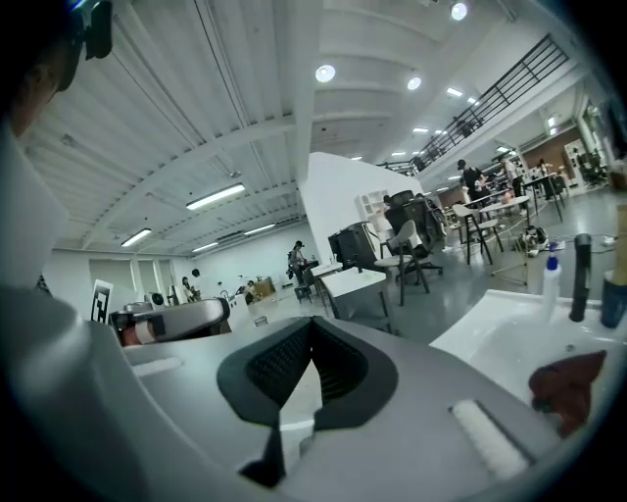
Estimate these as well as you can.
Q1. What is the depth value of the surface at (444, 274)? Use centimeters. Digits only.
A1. 151.3

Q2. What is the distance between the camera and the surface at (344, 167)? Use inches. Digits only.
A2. 158.1

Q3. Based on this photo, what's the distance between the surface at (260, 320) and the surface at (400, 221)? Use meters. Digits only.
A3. 2.588

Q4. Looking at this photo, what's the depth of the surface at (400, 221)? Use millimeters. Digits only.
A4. 1644

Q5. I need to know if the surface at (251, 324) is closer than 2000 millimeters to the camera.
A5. No

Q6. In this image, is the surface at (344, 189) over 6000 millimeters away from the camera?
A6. No

